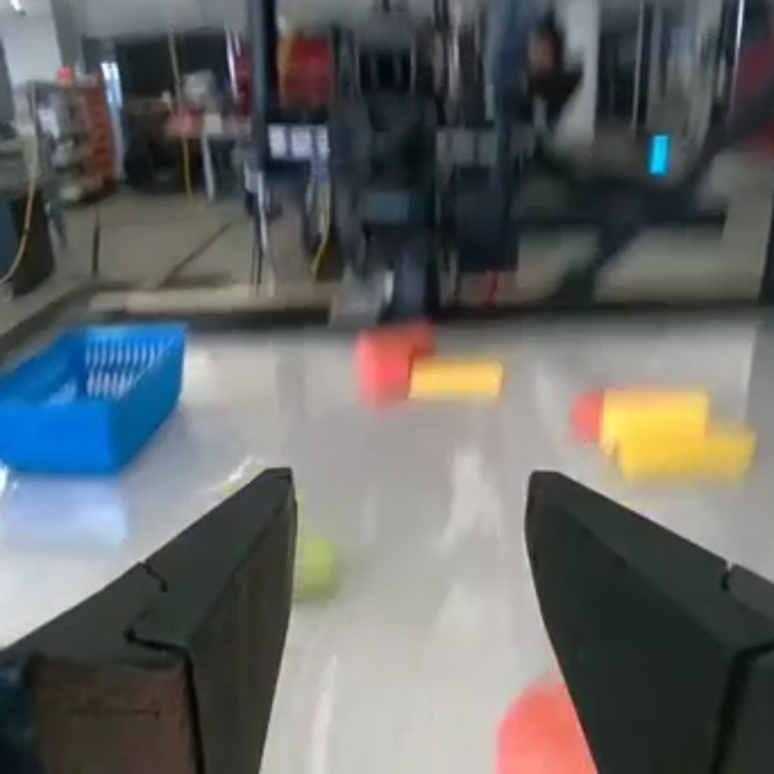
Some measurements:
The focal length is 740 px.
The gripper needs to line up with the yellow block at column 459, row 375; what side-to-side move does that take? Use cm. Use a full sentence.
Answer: For the fingers to line up with the yellow block at column 459, row 375, the hand should shift 6.5 centimeters right.
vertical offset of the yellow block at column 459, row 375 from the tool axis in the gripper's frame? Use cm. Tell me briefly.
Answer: Shift 11.7 centimeters down.
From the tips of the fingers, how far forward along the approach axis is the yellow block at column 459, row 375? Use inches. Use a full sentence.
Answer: Along the tool axis, the yellow block at column 459, row 375 sits beyond the tool tip by 14.6 inches.
